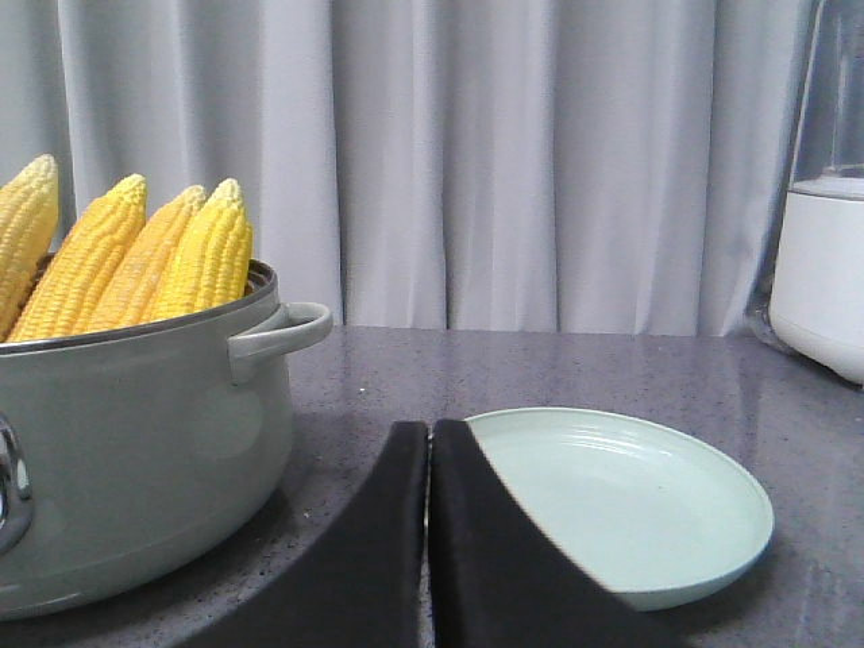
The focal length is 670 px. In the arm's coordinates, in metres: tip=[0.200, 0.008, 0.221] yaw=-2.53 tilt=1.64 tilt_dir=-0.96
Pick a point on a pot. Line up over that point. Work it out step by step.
Pot: pixel (137, 461)
Going straight down, the gripper lands: below the image
Gap right in the image ~ -0.127 m
Gap up in the image ~ 0.149 m
Image right, in the arm's axes = (cos(yaw), sin(yaw)) = (cos(-2.53), sin(-2.53)) = (-0.819, -0.574)
Image up, in the arm's axes = (-sin(yaw), cos(yaw)) = (0.574, -0.819)
Move = gap right * image right + gap up * image up = -0.127 * (-0.819, -0.574) + 0.149 * (0.574, -0.819) = (0.190, -0.049) m
Target = tip + move = (0.200, 0.008) + (0.190, -0.049) = (0.390, -0.041) m
Distance to move = sqrt(0.190**2 + (-0.049)**2) = 0.196 m
Lined up already (within 0.02 m)? 0.196 >= 0.02, so no
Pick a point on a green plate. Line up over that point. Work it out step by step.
Green plate: pixel (635, 501)
Going straight down, the gripper lands: below the image
Gap right in the image ~ 0.114 m
Gap up in the image ~ 0.230 m
Image right, in the arm's axes = (cos(yaw), sin(yaw)) = (cos(-2.53), sin(-2.53)) = (-0.819, -0.574)
Image up, in the arm's axes = (-sin(yaw), cos(yaw)) = (0.574, -0.819)
Move = gap right * image right + gap up * image up = 0.114 * (-0.819, -0.574) + 0.230 * (0.574, -0.819) = (0.039, -0.254) m
Target = tip + move = (0.200, 0.008) + (0.039, -0.254) = (0.239, -0.246) m
Distance to move = sqrt(0.039**2 + (-0.254)**2) = 0.257 m
Lined up already (within 0.02 m)? 0.257 >= 0.02, so no
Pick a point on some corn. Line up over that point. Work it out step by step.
Corn: pixel (150, 258)
Going straight down, the gripper lands: below the image
Gap right in the image ~ -0.172 m
Gap up in the image ~ 0.290 m
Image right, in the arm's axes = (cos(yaw), sin(yaw)) = (cos(-2.53), sin(-2.53)) = (-0.819, -0.574)
Image up, in the arm's axes = (-sin(yaw), cos(yaw)) = (0.574, -0.819)
Move = gap right * image right + gap up * image up = -0.172 * (-0.819, -0.574) + 0.290 * (0.574, -0.819) = (0.307, -0.139) m
Target = tip + move = (0.200, 0.008) + (0.307, -0.139) = (0.507, -0.131) m
Distance to move = sqrt(0.307**2 + (-0.139)**2) = 0.337 m
Lined up already (within 0.02 m)? 0.337 >= 0.02, so no
